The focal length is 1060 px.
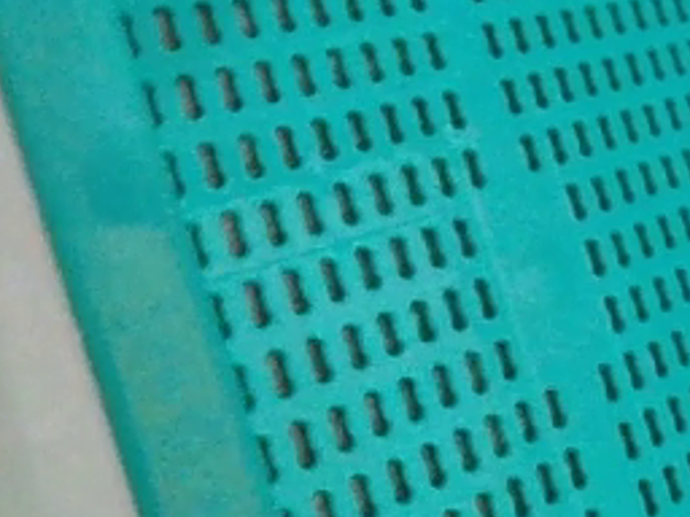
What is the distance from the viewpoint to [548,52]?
0.27 meters

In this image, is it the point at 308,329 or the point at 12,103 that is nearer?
the point at 12,103

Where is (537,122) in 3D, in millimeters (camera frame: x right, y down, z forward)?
(50, -35, 267)

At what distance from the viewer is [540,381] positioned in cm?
25.3

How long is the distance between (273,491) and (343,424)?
2.2cm

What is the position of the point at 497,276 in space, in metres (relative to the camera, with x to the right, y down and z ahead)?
(0.037, 0.004, 0.254)

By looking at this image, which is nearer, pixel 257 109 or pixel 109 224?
pixel 109 224

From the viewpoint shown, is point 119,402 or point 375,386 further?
point 375,386

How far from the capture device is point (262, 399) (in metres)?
0.22

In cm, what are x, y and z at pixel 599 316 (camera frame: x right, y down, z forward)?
(6.5, 1.5, 26.5)

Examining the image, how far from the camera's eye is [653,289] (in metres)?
0.28

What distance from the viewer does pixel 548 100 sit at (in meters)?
0.27

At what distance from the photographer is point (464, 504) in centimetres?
23.8

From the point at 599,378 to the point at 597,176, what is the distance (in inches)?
2.10

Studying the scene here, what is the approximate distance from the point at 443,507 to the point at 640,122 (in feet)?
0.39

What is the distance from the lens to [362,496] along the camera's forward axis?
0.775ft

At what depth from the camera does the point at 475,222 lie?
10.00 inches

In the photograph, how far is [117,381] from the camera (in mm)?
109

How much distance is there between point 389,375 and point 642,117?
0.11 m
